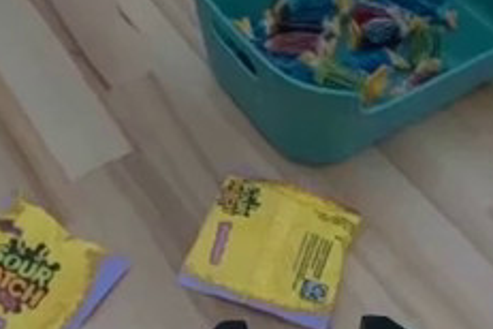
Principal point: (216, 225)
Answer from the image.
Measured from the camera, what are the coordinates of the packet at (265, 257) along x right, y down, z forward? Please use metres.
=> 0.023, 0.016, 0.357
